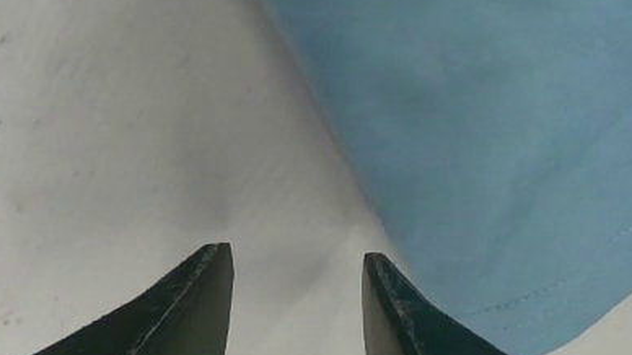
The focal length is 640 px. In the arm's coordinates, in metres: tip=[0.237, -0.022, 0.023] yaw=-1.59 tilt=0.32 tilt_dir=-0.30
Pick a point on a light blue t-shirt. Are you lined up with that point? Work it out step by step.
Light blue t-shirt: at (531, 38)
Spot straight below the gripper: (292, 222)
Gap right in the image ≈ 0.054 m
Gap up in the image ≈ 0.047 m
Image right, in the arm's axes = (cos(yaw), sin(yaw)) = (cos(-1.59), sin(-1.59)) = (-0.019, -1.000)
Image up, in the arm's axes = (-sin(yaw), cos(yaw)) = (1.000, -0.019)
Move = gap right × image right + gap up × image up = 0.054 × (-0.019, -1.000) + 0.047 × (1.000, -0.019) = (0.046, -0.055) m
Target = tip + move = (0.237, -0.022) + (0.046, -0.055) = (0.283, -0.077) m
Distance to move = √(0.046² + (-0.055)²) = 0.072 m
Lined up (within 0.02 m)? 0.072 ≥ 0.02, so no
